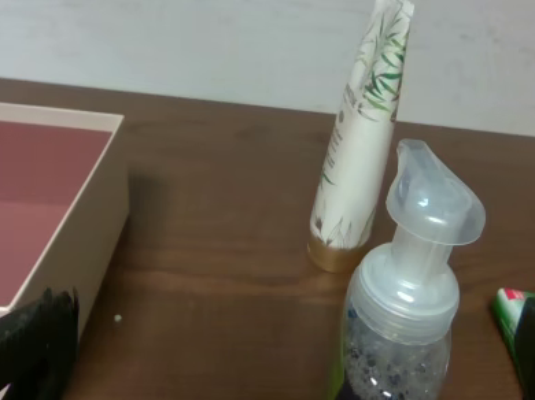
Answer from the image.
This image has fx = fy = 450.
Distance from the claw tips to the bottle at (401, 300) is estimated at 3 inches.
